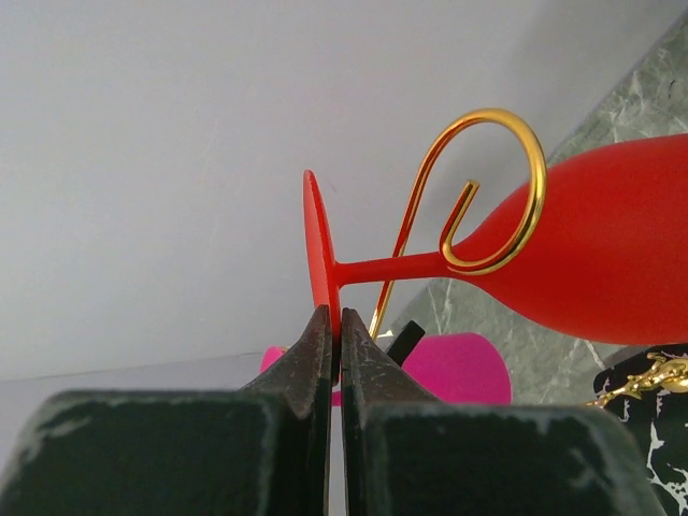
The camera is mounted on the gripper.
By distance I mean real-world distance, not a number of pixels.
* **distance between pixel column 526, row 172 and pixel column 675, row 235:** 33.3 cm
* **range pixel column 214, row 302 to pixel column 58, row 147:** 23.7 cm
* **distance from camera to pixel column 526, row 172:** 43.6 cm
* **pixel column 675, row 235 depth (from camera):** 12.6 cm
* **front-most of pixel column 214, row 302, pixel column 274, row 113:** pixel column 274, row 113
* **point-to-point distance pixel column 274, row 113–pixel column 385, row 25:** 9.4 cm
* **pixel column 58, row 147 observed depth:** 27.1 cm
